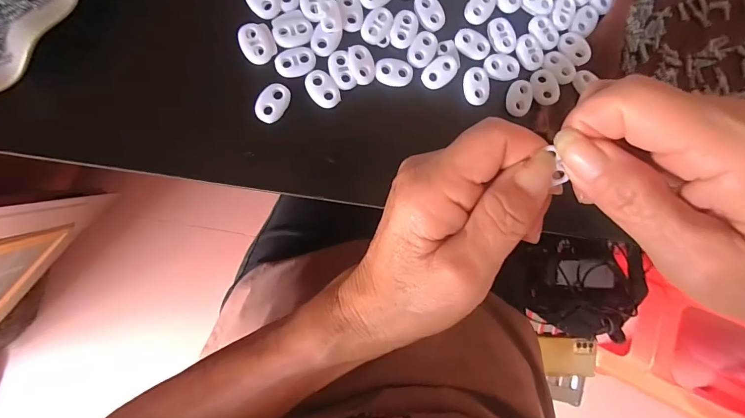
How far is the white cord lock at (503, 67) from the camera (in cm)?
22.6
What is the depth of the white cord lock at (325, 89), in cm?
20.9
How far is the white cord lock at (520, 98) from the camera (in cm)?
22.8
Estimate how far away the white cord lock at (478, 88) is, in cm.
22.4
